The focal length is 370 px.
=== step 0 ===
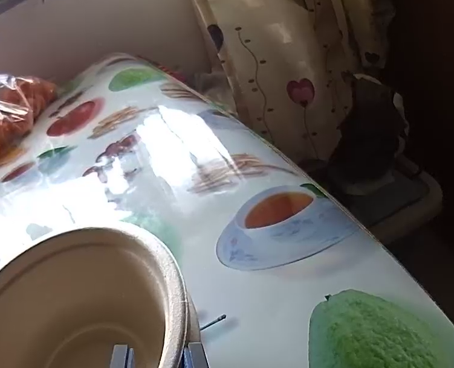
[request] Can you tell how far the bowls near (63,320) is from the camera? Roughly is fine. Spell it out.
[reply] Seven inches.
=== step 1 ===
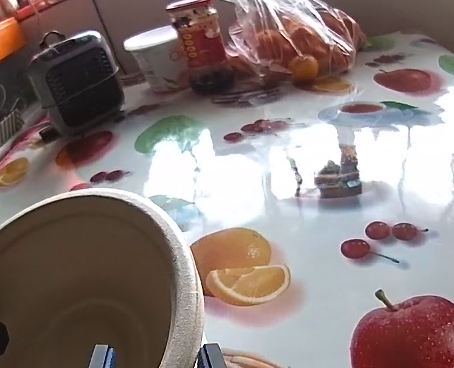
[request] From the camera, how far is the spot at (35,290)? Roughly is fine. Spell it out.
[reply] Six inches.
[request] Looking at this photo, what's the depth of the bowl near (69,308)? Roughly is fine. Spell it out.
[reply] Six inches.
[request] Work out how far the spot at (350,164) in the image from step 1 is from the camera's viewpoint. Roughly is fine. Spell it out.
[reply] Thirteen inches.
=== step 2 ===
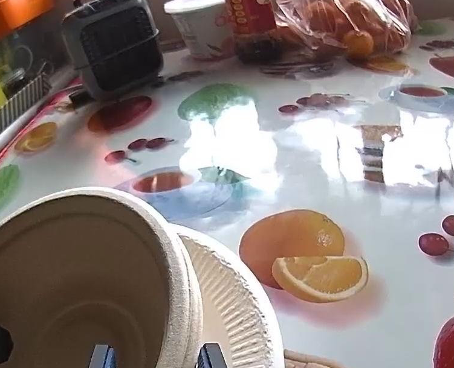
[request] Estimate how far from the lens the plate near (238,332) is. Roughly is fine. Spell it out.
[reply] Six inches.
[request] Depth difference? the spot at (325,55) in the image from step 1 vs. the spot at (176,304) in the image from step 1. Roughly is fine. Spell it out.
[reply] Fourteen inches.
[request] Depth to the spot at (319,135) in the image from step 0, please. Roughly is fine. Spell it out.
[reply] Twenty-two inches.
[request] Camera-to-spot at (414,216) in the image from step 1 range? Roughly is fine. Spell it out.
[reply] Ten inches.
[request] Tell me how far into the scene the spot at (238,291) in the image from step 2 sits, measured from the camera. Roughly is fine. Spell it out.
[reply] Six inches.
